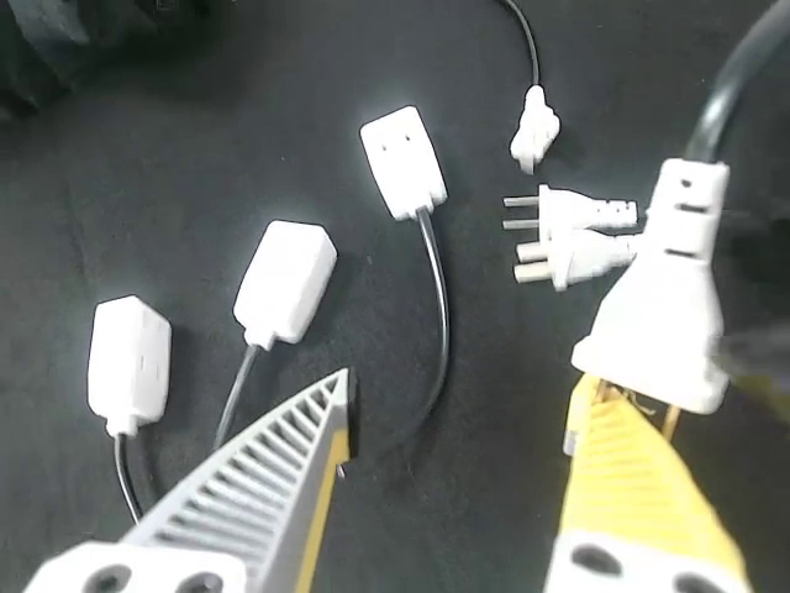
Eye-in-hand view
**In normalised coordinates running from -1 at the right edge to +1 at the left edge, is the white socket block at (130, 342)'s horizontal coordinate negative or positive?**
Positive

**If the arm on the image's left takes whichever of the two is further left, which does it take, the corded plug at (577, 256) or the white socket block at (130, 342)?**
The white socket block

